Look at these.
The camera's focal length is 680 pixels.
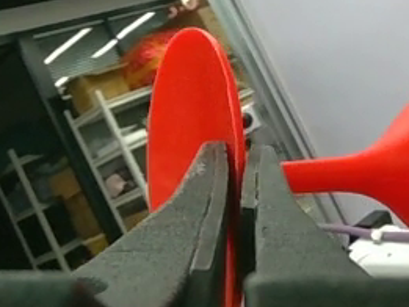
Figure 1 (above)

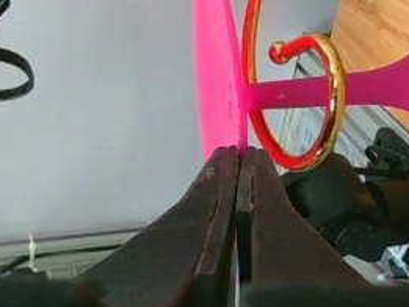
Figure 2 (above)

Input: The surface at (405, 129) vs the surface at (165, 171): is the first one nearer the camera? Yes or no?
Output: yes
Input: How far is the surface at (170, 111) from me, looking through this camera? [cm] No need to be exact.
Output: ~87 centimeters
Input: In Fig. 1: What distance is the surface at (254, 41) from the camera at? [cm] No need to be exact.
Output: ~93 centimeters
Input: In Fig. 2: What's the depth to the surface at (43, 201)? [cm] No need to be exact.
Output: ~89 centimeters
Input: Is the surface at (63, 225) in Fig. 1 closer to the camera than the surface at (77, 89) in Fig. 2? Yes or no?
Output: no
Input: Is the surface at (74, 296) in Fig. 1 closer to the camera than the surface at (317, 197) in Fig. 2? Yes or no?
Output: yes
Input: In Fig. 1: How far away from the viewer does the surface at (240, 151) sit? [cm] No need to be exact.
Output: ~14 centimeters
